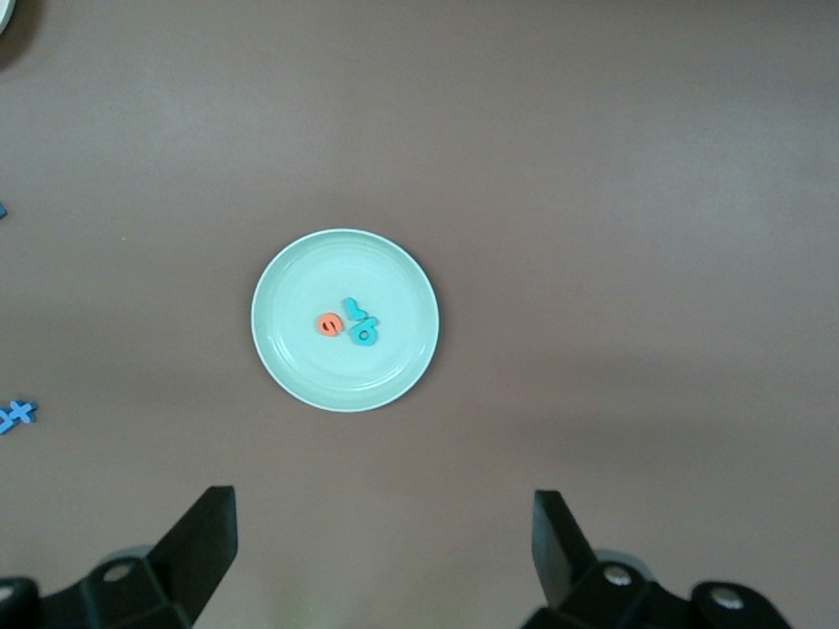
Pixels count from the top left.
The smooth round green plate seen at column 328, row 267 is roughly 0.20 m across.
